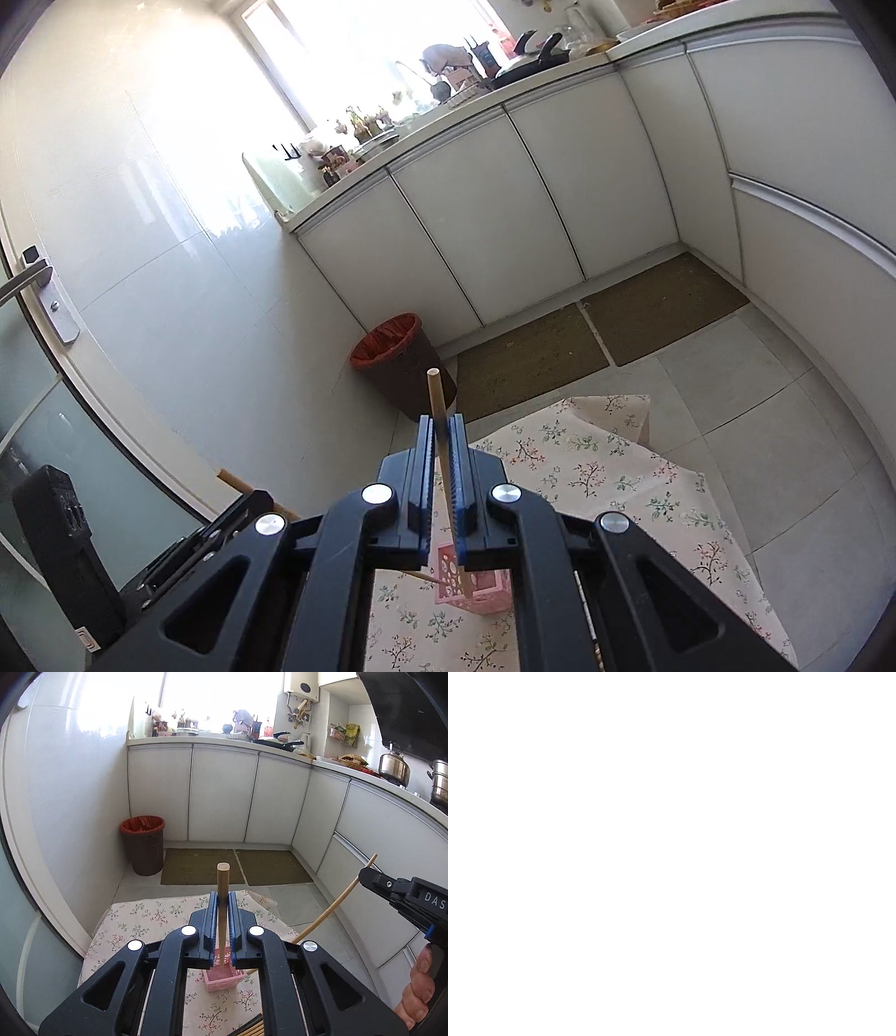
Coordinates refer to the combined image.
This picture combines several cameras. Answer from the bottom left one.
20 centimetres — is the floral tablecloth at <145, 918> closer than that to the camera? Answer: no
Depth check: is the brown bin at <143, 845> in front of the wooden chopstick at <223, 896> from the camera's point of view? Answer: no
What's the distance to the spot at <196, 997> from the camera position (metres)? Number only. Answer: 0.278
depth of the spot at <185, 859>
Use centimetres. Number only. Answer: 113.6
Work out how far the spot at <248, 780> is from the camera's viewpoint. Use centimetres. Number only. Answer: 100.1
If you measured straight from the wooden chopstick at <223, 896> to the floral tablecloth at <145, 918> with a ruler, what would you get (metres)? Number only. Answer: 0.420
